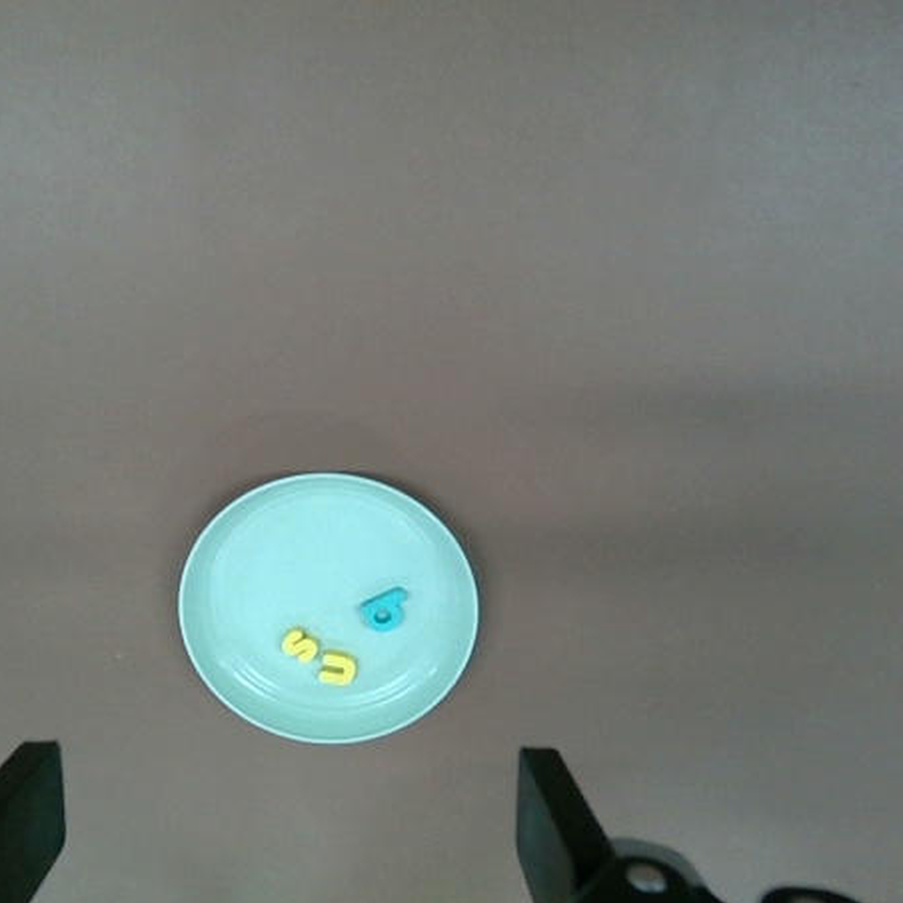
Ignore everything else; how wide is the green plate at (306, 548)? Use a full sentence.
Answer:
Width-wise, the green plate at (306, 548) comes in at 19.6 cm.
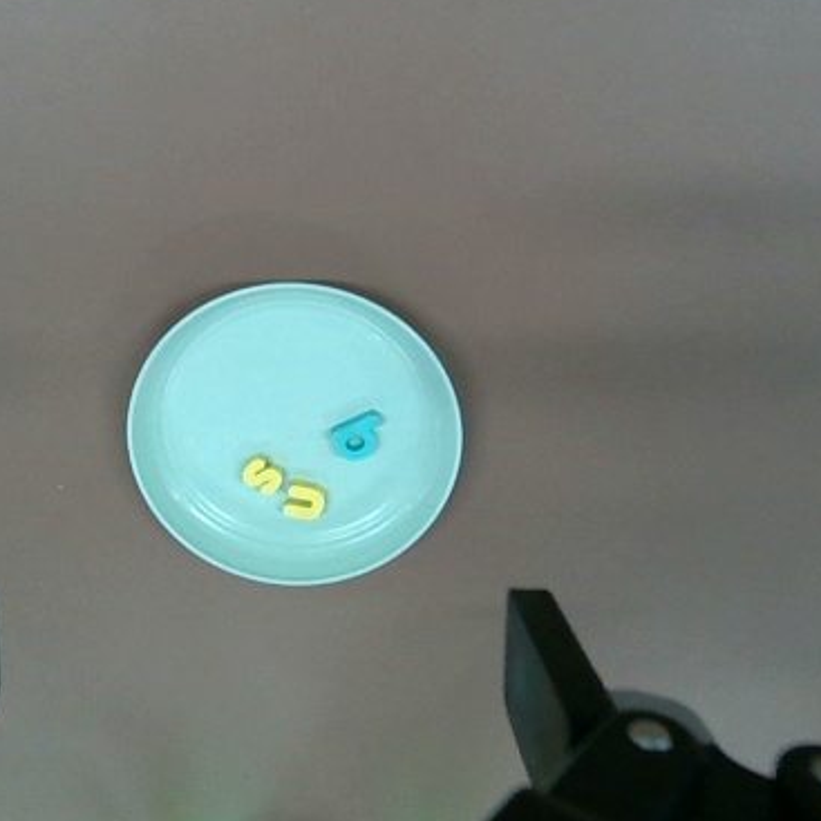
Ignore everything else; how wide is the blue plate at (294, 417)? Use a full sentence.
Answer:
Width-wise, the blue plate at (294, 417) comes in at 19.7 cm.
